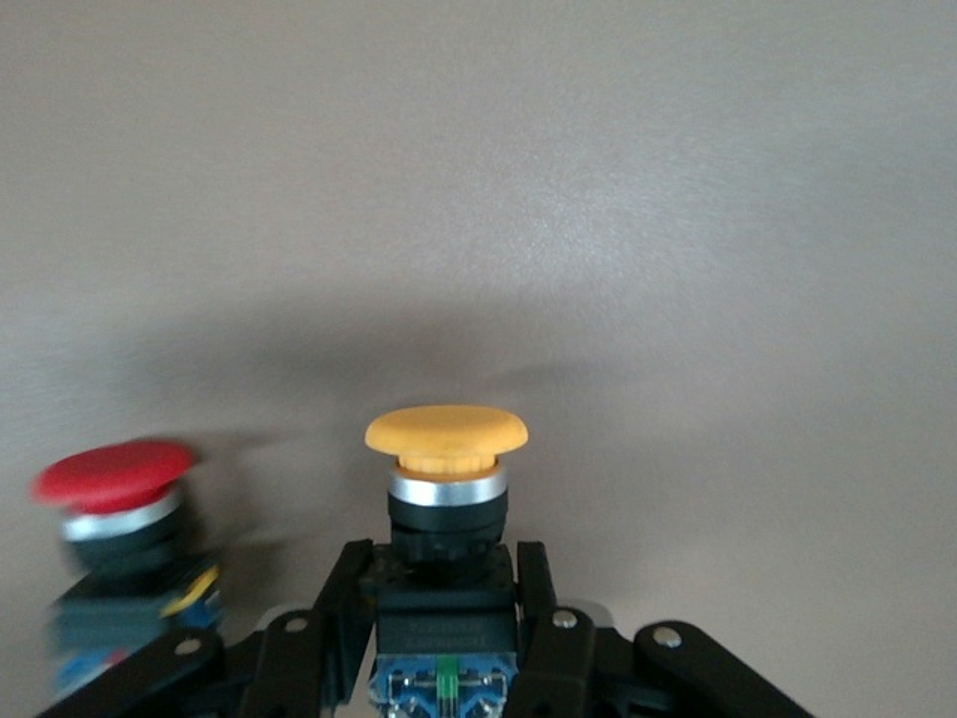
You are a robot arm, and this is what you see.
The physical length of the yellow button located at 450,442 comes to roughly 3.8 cm.
